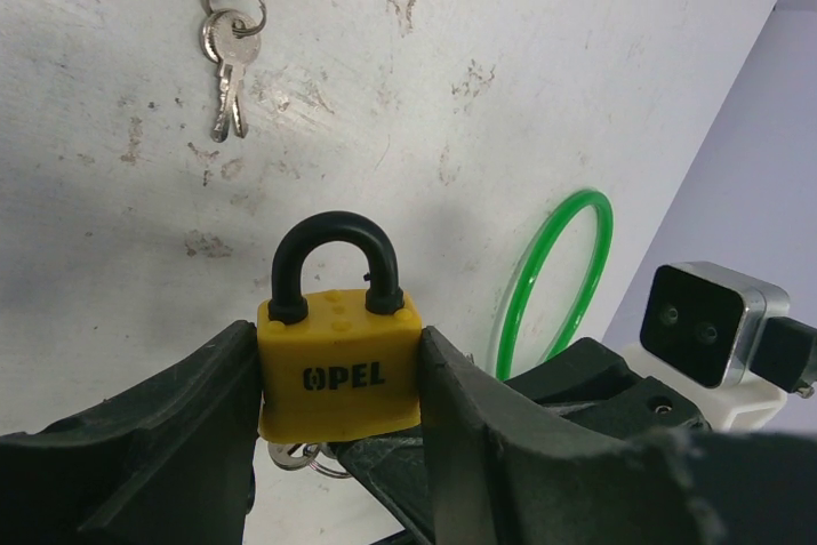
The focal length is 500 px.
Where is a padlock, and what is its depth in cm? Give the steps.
Pixel: (338, 336)
Opposite edges: (336, 211), (342, 440)
Apparent size = √((342 − 336)² + (440 − 211)²) = 229 px
Actual size ≈ 6.3 cm
Distance from the camera = focal length × actual size ÷ apparent size = 500 × 6.3 ÷ 229 = 13.8 cm
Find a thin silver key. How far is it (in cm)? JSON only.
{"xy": [234, 50], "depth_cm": 17.1}
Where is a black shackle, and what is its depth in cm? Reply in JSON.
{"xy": [326, 227], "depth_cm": 12.5}
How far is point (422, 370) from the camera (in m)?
0.123
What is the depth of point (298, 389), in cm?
13.0
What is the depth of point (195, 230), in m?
0.192
